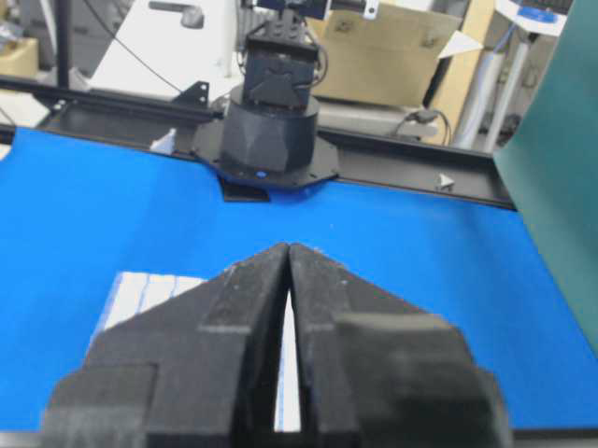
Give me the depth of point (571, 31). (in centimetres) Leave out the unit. 66.3
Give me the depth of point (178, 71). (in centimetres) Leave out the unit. 117.8
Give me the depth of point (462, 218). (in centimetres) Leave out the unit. 79.0
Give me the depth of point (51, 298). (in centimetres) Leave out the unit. 56.5
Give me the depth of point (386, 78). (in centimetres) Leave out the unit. 120.0
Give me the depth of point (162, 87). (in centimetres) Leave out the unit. 109.2
